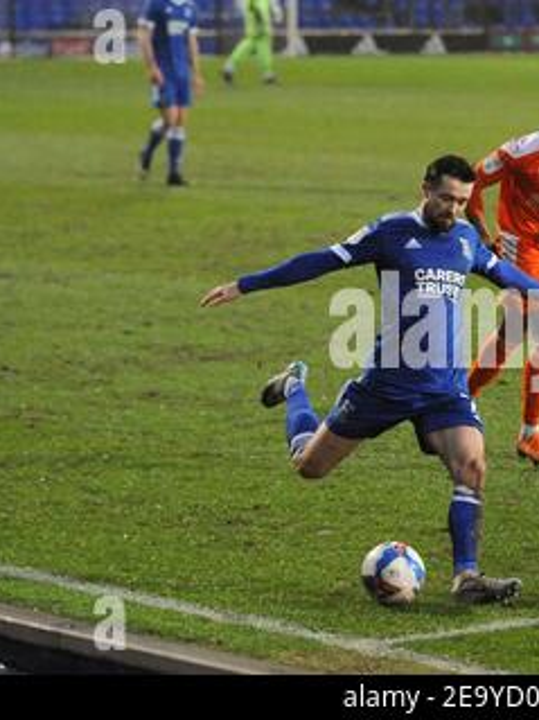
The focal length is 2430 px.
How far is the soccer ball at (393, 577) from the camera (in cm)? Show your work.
Edges: (360, 573), (426, 573)
True size ~ 29.1 cm
Apparent size = 426 - 360 = 66 px
Distance = focal length * true size / apparent size = 2430 * 29.1 / 66 = 1071.4 cm
